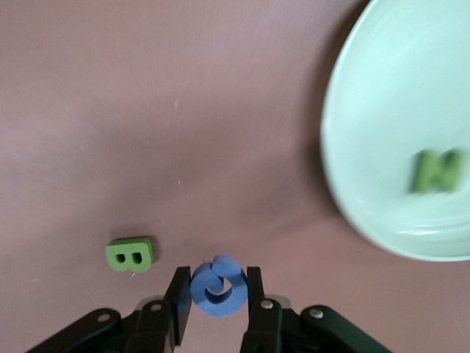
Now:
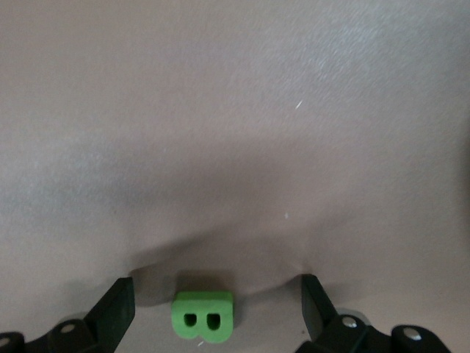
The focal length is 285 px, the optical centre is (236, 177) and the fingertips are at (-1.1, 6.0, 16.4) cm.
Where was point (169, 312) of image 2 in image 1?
[105, 254]
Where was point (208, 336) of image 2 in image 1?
[135, 268]
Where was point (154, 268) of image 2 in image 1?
[91, 224]
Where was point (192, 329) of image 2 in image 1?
[123, 264]
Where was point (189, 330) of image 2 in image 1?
[121, 265]
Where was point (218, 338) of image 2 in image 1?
[142, 269]
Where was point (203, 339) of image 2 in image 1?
[132, 271]
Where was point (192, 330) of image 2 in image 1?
[123, 265]
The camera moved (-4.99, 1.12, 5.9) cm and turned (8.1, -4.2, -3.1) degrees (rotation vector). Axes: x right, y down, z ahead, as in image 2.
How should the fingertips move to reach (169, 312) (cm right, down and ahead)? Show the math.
Same point in image 1: (105, 254)
Lens distortion: small
Corrected for the turn = (105, 254) rotated by (-8.1, 4.2, 3.1) degrees = (119, 289)
Parallax in x = 119 − 169 = -50 px
Pixels from centre = 119 − 236 = -117 px
Depth = (focal length × move right − pixels from centre × move ahead) / parallax = (285 × (-4.99) − (-117) × 5.9) / (-50) = (-1422.15 − (-690.3)) / (-50) = -731.85 / (-50) = 14.6 cm
Right of the camera = (x − centre x) × depth / focal length = (169 − 236) × 14.6 / 285 = -3.4 cm
Down from the camera = (y − centre y) × depth / focal length = (312 − 177) × 14.6 / 285 = 6.9 cm
Offset = (right, down, depth) − fingertips = (-3.4, 6.9, 14.6) − (-1.1, 6.0, 16.4) = (-2.3, 0.9, -1.8) cm
Between the fingers? maybe
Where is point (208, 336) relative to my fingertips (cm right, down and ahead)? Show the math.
Same point in image 1: (135, 268)
Lens distortion: small
Corrected for the turn = (135, 268) rotated by (-8.1, 4.2, 3.1) degrees = (147, 307)
Parallax in x = 147 − 208 = -61 px
Pixels from centre = 147 − 236 = -89 px
Depth = (focal length × move right − pixels from centre × move ahead) / parallax = (285 × (-4.99) − (-89) × 5.9) / (-61) = (-1422.15 − (-525.1)) / (-61) = -897.05 / (-61) = 14.7 cm
Right of the camera = (x − centre x) × depth / focal length = (208 − 236) × 14.7 / 285 = -1.4 cm
Down from the camera = (y − centre y) × depth / focal length = (336 − 177) × 14.7 / 285 = 8.2 cm
Offset = (right, down, depth) − fingertips = (-1.4, 8.2, 14.7) − (-1.1, 6.0, 16.4) = (-0.3, 2.2, -1.7) cm
Between the fingers? no
